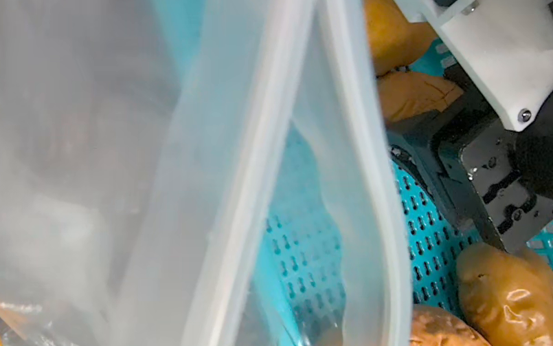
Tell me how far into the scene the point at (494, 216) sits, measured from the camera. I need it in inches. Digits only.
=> 9.9
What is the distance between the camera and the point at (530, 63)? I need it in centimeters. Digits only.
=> 22.5
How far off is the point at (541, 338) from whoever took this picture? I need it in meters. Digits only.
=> 0.353
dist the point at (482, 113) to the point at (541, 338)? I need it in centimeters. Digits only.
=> 18.3
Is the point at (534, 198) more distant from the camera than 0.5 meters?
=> No.
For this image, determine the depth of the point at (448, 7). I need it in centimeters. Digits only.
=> 22.6
